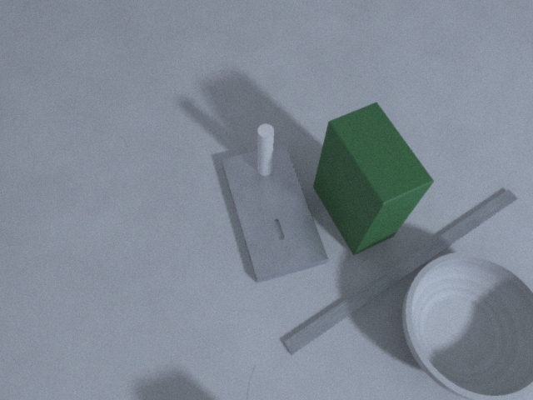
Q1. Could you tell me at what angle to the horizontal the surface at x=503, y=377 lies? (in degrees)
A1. 52 deg

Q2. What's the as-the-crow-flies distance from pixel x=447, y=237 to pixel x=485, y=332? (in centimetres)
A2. 8.1 cm

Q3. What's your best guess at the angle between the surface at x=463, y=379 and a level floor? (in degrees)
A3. 43 deg

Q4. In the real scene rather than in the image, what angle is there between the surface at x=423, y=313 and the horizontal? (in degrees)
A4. 34 deg

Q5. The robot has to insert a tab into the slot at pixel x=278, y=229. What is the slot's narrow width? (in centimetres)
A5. 0.5 cm

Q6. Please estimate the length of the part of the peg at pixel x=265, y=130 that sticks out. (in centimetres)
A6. 6.1 cm

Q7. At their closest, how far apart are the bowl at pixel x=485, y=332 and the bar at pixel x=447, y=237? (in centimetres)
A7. 1.8 cm

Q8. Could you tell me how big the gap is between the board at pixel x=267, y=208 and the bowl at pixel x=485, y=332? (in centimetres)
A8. 6.6 cm

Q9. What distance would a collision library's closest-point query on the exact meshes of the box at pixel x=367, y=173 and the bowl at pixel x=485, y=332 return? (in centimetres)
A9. 3.8 cm

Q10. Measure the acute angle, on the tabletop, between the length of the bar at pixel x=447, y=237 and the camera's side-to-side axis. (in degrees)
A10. 33 deg

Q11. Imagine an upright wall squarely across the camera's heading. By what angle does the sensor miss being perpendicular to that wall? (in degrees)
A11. 26 deg

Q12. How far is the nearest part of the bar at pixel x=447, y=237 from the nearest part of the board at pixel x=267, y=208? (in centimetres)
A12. 3.4 cm

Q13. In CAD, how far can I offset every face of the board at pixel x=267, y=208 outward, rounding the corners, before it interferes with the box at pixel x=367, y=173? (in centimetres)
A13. 1.2 cm

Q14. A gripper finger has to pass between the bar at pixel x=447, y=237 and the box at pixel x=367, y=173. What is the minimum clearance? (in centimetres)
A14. 2.2 cm

